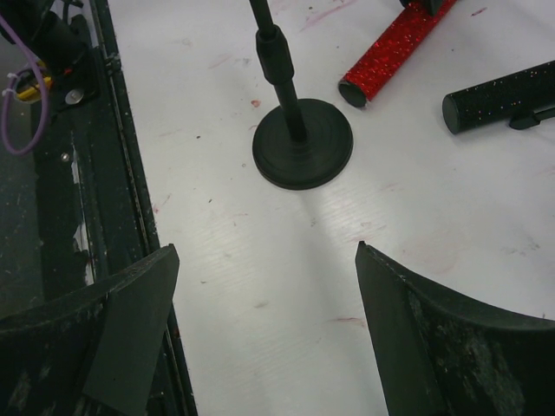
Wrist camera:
Prompt: Which is further into the scene, pixel (438,203) or pixel (262,105)? Reply in plain English.
Response: Pixel (262,105) is the farther one.

Prompt: If I'm looking through this camera, how far away is pixel (140,146) in centimeters? Reply in plain English.
Response: Depth: 43.0 centimeters.

Prompt: Is the camera more than 30 centimeters away from pixel (218,113)? Return a boolean.
Response: true

